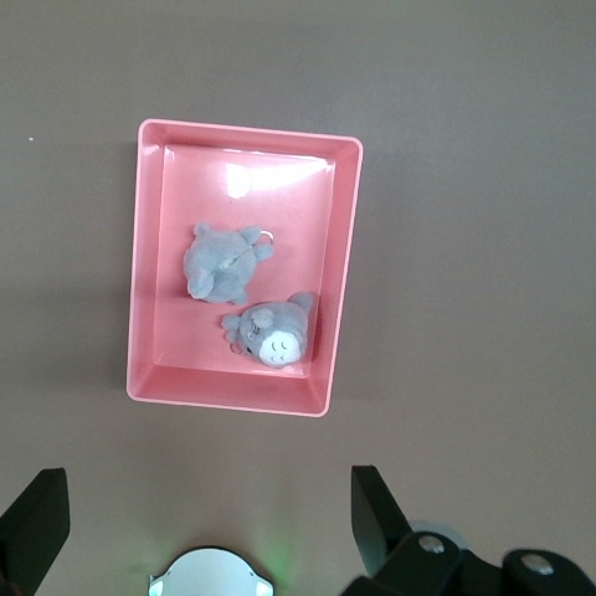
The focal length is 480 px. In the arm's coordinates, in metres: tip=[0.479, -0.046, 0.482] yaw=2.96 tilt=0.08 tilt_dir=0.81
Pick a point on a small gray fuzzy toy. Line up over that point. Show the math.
Small gray fuzzy toy: pixel (270, 332)
Where the gripper would land: (244, 283)
Error right in the image ≈ 0.030 m
Error up in the image ≈ -0.057 m
Image right, in the arm's axes = (cos(yaw), sin(yaw)) = (cos(2.96), sin(2.96)) = (-0.984, 0.181)
Image up, in the arm's axes = (-sin(yaw), cos(yaw)) = (-0.181, -0.984)
Move = error right × image right + error up × image up = 0.030 × (-0.984, 0.181) + (-0.057) × (-0.181, -0.984) = (-0.019, 0.062) m
New position = tip + move = (0.479, -0.046) + (-0.019, 0.062) = (0.460, 0.016) m
Distance to move = √((-0.019)² + 0.062²) = 0.065 m
Lined up before the move (within 0.02 m)? 0.065 ≥ 0.02, so no
